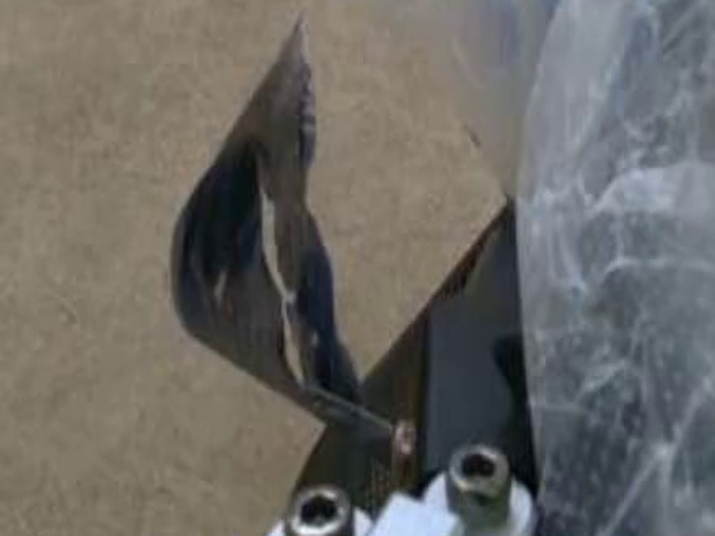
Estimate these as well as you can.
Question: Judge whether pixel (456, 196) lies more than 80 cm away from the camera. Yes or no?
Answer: No.

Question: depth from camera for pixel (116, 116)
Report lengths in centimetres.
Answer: 56.7 cm.

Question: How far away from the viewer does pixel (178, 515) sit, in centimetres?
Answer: 47.0 cm.

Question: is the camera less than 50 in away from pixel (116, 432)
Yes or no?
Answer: Yes.

